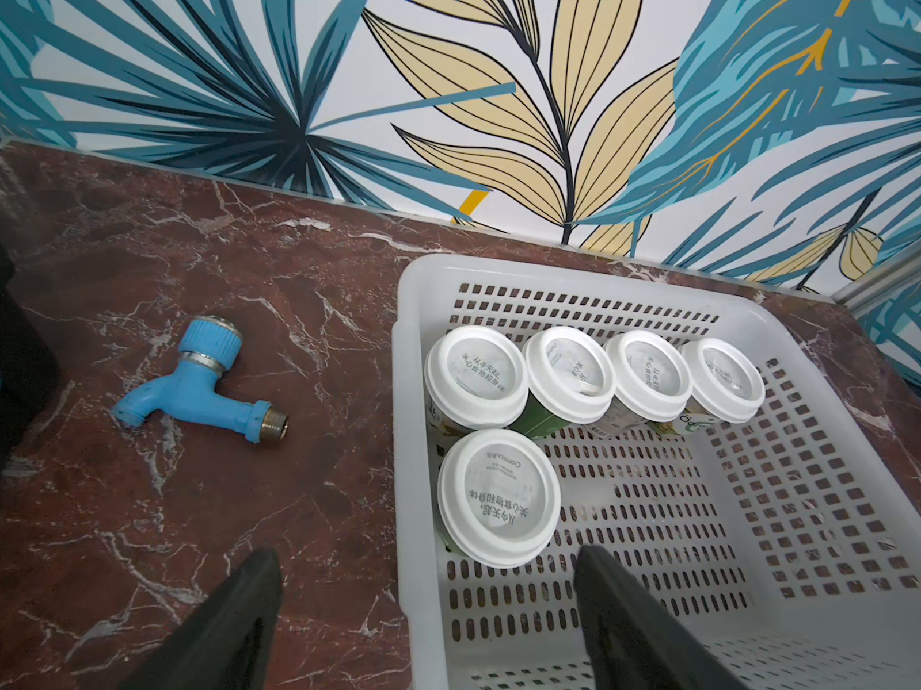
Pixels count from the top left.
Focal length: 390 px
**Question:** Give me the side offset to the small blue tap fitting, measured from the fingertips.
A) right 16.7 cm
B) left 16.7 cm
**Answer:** B

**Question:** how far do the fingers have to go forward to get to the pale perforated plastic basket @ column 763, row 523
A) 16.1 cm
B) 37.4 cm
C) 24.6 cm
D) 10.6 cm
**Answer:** A

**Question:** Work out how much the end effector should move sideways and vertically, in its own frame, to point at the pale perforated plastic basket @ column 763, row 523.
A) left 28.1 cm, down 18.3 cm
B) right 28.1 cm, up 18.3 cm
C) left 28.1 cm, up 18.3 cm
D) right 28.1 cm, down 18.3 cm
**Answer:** D

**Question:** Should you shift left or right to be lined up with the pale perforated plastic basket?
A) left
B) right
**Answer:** B

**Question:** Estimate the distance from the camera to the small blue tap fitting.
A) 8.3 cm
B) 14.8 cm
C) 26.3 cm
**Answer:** C

